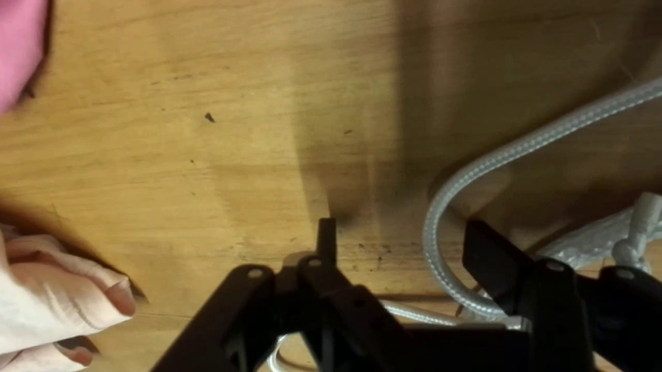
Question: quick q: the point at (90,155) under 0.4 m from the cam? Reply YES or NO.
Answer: YES.

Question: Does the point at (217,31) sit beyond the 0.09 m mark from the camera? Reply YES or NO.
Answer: YES.

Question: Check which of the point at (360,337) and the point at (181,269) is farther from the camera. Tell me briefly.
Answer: The point at (181,269).

